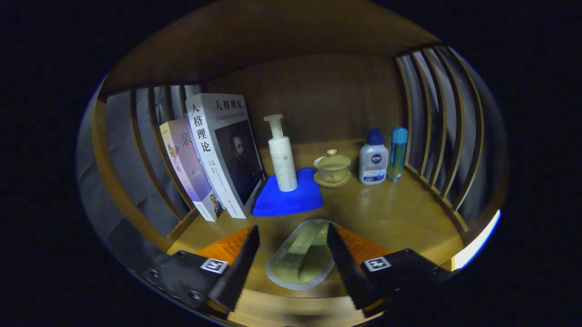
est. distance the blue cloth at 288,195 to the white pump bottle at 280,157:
0.086 meters
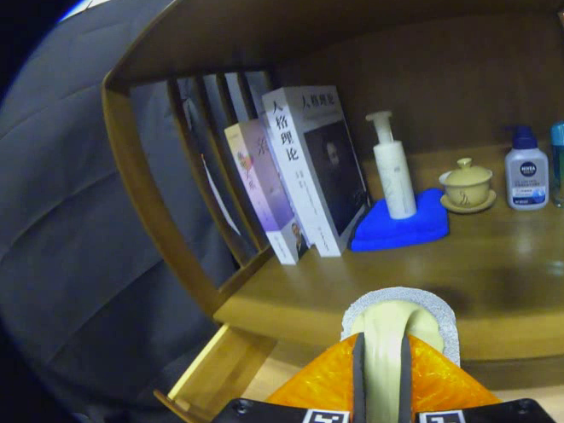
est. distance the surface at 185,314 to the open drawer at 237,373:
0.633 meters
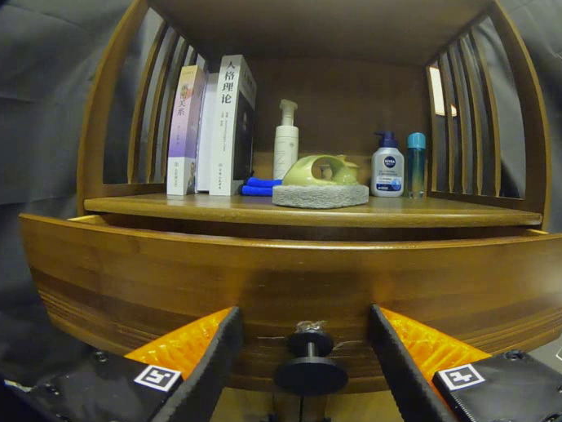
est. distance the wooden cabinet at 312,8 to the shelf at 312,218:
0.413 meters
